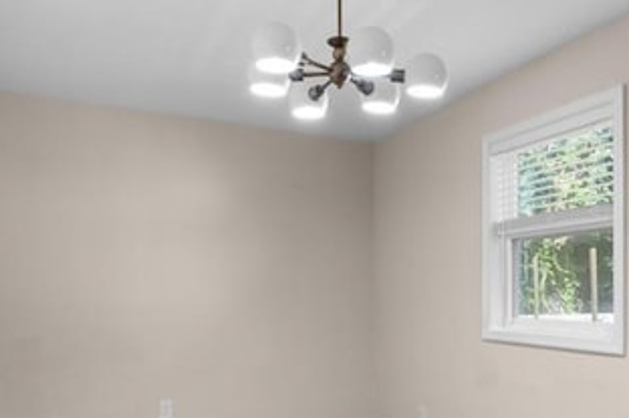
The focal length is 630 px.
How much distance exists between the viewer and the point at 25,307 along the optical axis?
160 inches

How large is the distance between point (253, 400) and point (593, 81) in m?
3.09

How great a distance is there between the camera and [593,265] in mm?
2965

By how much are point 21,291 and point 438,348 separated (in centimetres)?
266

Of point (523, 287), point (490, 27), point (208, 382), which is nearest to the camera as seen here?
point (490, 27)

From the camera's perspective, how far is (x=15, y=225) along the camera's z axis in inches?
162

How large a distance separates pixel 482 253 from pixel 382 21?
1462 millimetres

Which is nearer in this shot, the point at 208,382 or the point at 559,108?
the point at 559,108

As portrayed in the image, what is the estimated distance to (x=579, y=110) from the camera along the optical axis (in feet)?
9.82

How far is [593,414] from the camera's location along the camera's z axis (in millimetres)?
2703

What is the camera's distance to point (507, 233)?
3.53 m

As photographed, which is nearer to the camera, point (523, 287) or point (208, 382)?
point (523, 287)

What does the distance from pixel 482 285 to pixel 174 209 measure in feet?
7.15

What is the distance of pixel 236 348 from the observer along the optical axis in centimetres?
451

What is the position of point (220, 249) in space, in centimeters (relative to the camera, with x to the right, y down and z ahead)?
(-65, 31, 456)

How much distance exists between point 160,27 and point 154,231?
1.64 meters

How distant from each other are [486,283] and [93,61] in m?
2.48

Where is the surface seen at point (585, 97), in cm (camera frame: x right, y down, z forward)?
(130, -52, 296)

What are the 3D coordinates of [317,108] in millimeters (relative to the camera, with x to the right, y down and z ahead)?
(23, -364, 2415)

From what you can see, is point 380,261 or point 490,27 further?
point 380,261

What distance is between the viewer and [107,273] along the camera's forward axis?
4.27 m

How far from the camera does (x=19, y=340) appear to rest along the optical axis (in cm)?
402

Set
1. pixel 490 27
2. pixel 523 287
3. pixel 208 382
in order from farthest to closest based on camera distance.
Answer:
pixel 208 382 → pixel 523 287 → pixel 490 27
